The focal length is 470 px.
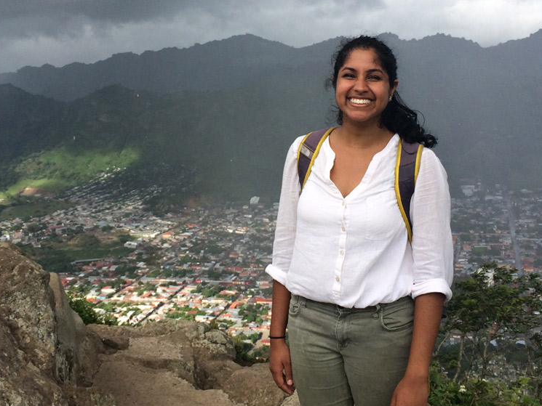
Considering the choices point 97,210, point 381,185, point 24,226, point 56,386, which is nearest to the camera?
point 381,185

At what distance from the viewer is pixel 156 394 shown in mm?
4492

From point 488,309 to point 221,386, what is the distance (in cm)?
851

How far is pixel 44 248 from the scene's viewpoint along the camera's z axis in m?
45.1

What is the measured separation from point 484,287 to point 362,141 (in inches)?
457

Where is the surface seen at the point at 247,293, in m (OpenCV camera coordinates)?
(-1.86, 7.18, 37.29)

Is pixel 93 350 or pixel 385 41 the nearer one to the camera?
pixel 385 41

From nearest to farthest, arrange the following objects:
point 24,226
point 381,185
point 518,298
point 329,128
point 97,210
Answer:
point 381,185 → point 329,128 → point 518,298 → point 24,226 → point 97,210

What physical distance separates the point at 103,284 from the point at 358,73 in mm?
38194

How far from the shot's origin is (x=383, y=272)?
6.02 ft

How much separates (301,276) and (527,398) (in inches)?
148

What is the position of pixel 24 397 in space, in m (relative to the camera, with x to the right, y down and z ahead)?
(-1.29, 1.02, 2.40)

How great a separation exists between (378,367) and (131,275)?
1645 inches

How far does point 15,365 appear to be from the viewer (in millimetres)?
2619

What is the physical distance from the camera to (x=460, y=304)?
38.6 feet

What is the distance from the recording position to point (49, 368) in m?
2.98

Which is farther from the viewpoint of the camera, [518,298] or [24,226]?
[24,226]

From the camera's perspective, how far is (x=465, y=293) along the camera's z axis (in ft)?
39.0

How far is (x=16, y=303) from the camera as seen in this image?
3.04m

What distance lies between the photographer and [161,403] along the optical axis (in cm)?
435

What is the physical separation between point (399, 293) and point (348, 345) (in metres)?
0.30

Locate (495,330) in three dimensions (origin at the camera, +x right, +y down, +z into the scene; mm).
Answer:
(5464, 3123, 11937)
